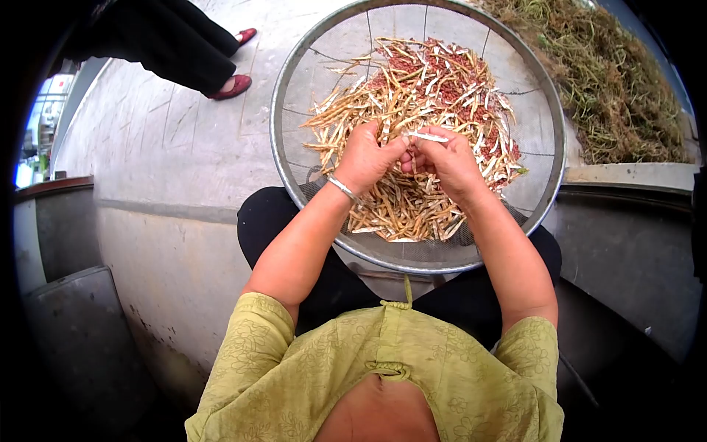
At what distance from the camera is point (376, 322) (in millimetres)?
267

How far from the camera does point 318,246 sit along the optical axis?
28.8 cm

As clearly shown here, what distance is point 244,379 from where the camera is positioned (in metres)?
0.159

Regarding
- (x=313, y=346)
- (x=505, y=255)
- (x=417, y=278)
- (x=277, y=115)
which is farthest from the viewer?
(x=417, y=278)

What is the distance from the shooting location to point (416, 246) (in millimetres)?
385

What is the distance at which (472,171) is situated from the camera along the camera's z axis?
0.788ft

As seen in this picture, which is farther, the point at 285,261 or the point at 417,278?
the point at 417,278

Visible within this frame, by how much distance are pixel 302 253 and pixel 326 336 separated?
0.361ft

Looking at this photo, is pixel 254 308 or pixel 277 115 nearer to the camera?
pixel 254 308

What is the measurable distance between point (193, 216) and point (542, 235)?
1.246 meters

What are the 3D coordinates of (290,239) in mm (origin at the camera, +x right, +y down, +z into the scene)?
(-91, 17, 277)

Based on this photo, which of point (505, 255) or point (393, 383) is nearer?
point (393, 383)

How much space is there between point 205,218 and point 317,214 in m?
0.875

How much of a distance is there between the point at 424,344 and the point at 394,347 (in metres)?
0.035

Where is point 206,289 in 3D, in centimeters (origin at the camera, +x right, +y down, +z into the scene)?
(-83.6, 34.0, 97.1)

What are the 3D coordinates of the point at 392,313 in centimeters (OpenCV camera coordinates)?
(3.7, 11.4, 28.0)

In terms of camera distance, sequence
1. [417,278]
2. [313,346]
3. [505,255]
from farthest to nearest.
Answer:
[417,278] > [505,255] > [313,346]

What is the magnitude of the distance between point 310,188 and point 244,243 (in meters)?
0.139

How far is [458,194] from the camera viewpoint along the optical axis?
26.0 cm

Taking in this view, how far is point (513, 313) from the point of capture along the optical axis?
25.3 cm

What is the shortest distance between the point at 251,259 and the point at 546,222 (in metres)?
0.968

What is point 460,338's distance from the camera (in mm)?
241

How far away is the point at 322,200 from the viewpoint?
265 millimetres
